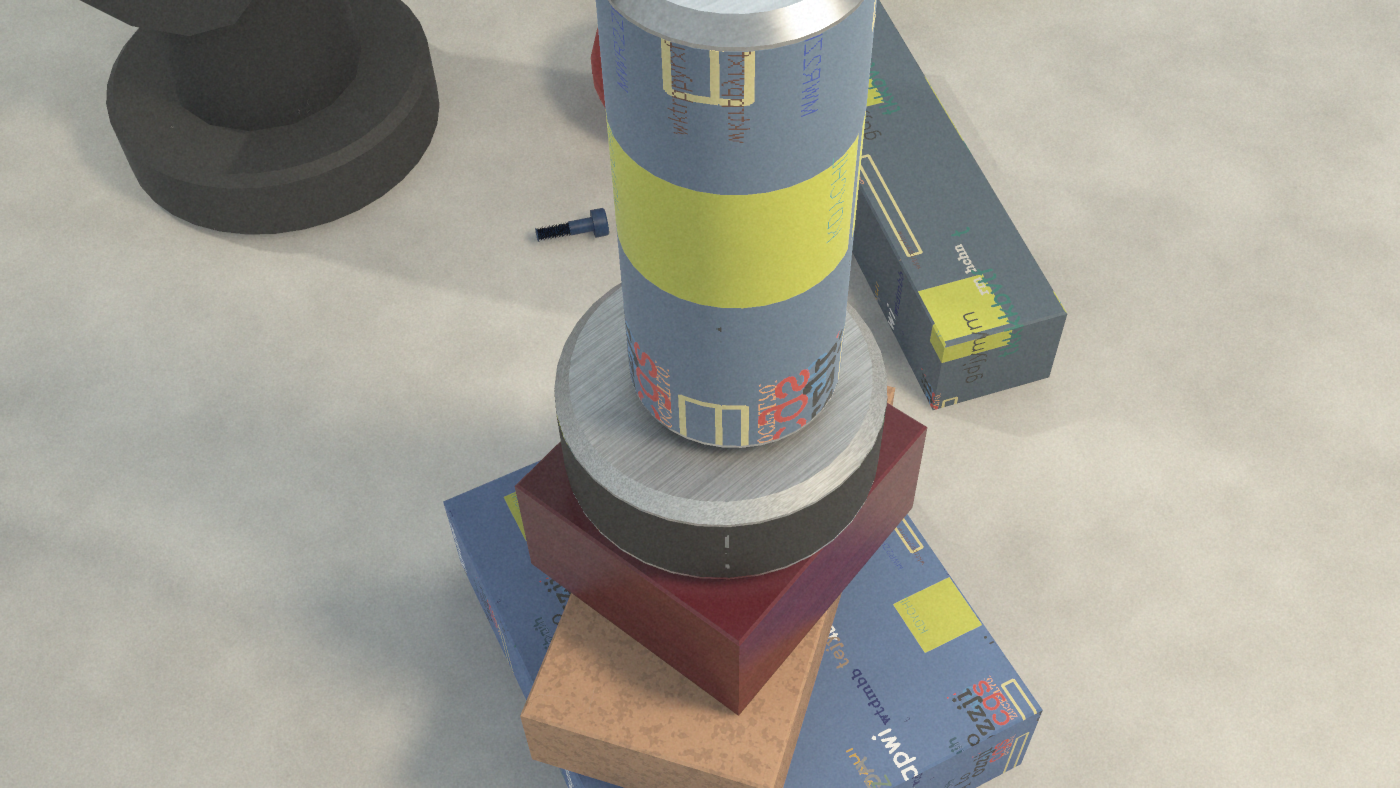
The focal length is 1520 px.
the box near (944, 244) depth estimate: 22.1 inches
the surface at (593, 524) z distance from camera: 15.8 inches
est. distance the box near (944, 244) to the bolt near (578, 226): 5.8 inches
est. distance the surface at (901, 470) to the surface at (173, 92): 14.5 inches
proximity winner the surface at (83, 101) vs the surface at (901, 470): the surface at (901, 470)
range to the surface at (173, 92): 24.5 inches
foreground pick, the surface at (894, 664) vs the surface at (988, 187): the surface at (894, 664)
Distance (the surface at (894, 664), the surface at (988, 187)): 8.1 inches
